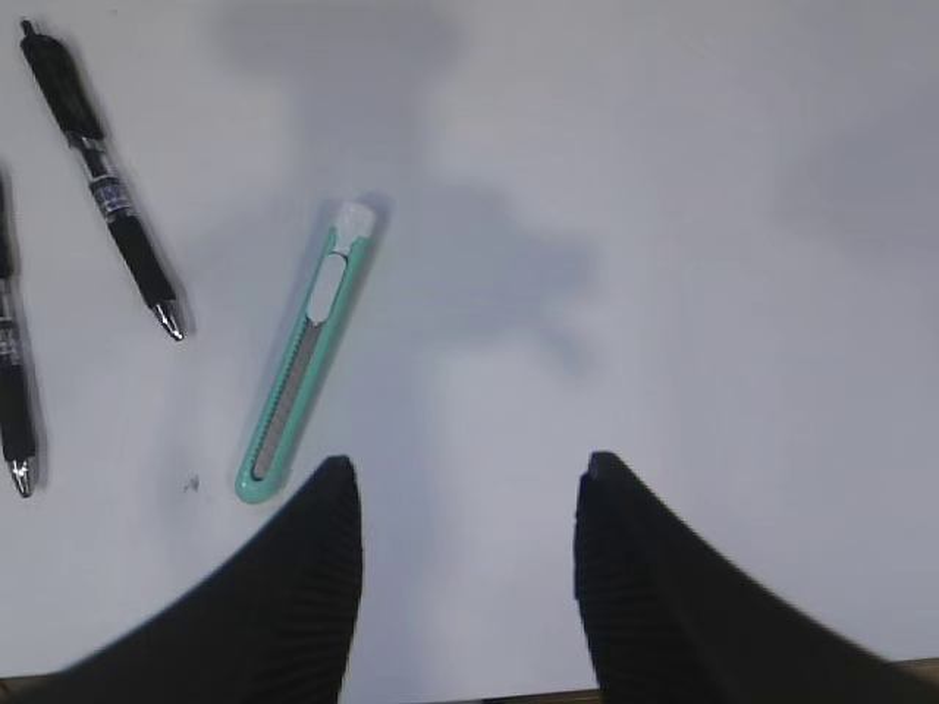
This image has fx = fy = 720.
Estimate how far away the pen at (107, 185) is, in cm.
29.6
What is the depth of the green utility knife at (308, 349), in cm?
29.0
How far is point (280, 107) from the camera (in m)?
0.301
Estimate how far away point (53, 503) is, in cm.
30.2
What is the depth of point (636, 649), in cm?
8.8
